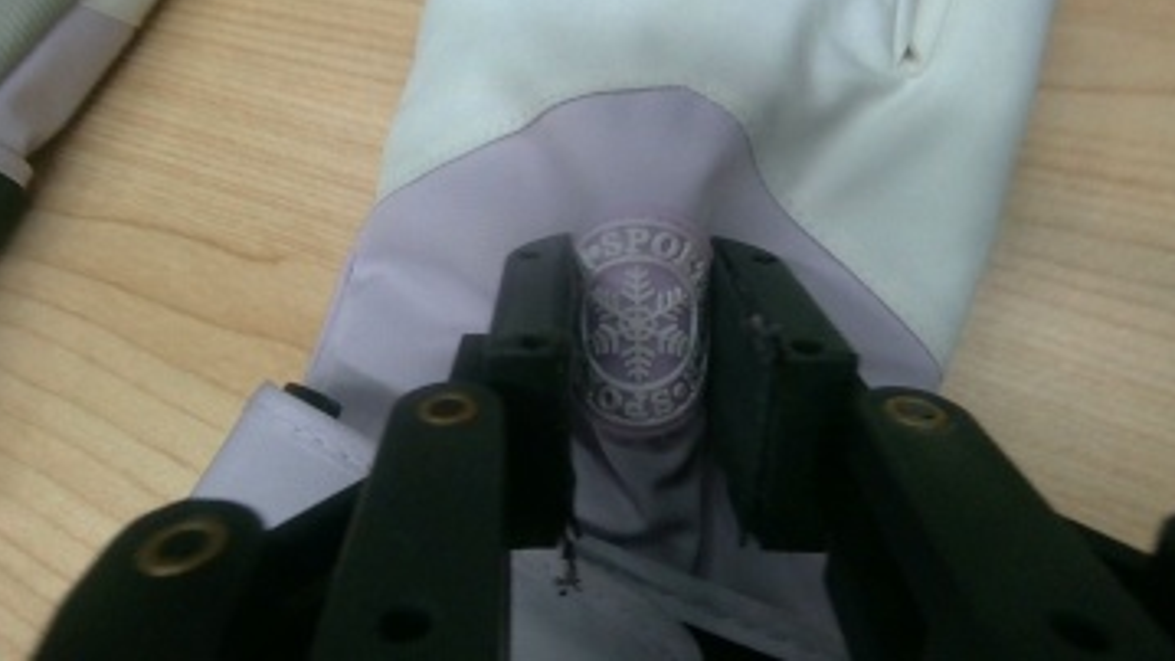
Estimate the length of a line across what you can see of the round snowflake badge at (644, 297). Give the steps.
Real size ~ 2.9 cm
Edge pixels: (644, 220), (644, 430)
Size in the image = 430 - 220 = 210 px
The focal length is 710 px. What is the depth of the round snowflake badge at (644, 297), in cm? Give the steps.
Distance = focal length * real size / size in the image = 710 * 2.9 / 210 = 9.8 cm
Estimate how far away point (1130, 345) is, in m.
0.12
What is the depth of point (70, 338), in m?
0.15
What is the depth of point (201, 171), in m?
0.16
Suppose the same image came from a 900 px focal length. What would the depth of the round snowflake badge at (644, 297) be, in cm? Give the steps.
Distance = focal length * real size / size in the image = 900 * 2.9 / 210 = 12.4 cm
